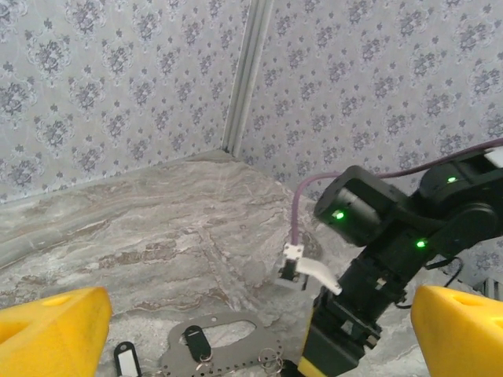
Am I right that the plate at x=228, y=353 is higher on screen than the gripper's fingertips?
no
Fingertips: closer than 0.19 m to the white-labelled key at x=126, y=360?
no
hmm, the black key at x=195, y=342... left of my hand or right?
left
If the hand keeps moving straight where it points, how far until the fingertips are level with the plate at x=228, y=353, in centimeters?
18 cm
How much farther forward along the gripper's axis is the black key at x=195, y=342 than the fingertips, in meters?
0.18 m
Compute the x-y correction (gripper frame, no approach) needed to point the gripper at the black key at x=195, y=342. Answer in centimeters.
8 cm left; 25 cm down
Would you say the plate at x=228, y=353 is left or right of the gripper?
left
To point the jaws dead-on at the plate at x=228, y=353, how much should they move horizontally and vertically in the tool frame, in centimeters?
4 cm left; 27 cm down
